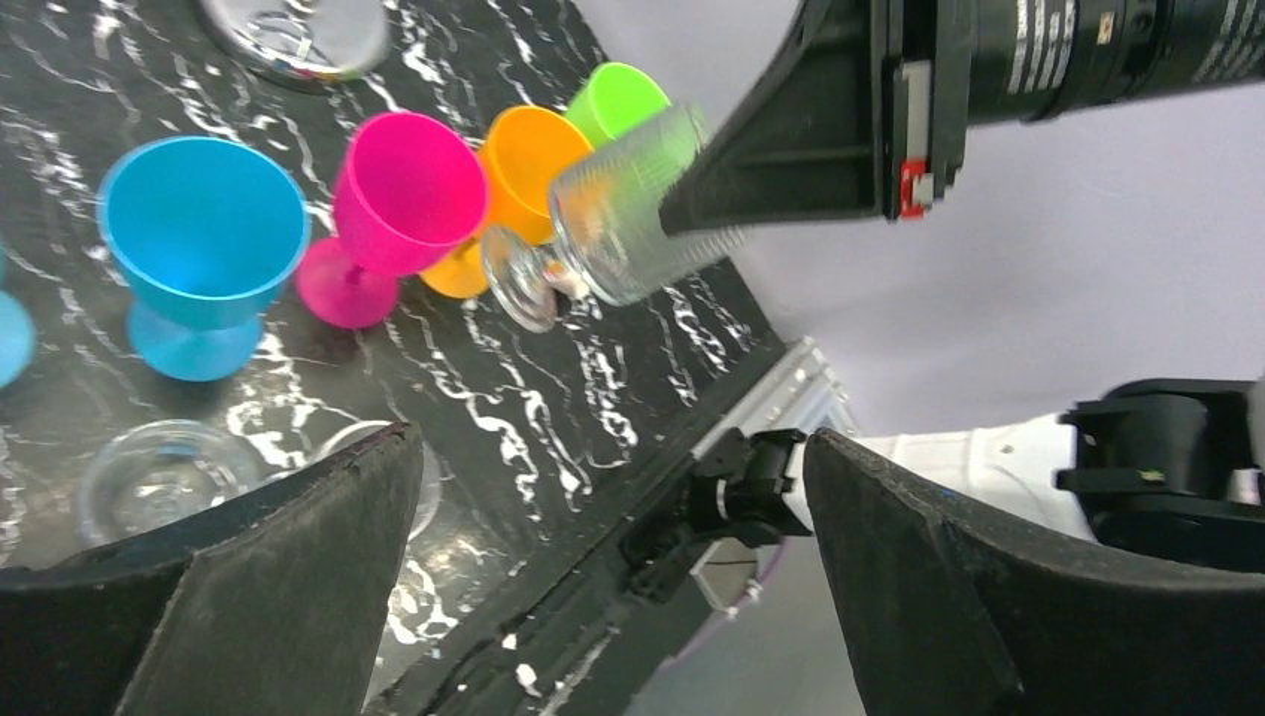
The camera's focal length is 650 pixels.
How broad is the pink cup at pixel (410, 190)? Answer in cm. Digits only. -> 7.3
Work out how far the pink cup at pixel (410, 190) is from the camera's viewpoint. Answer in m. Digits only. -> 0.424
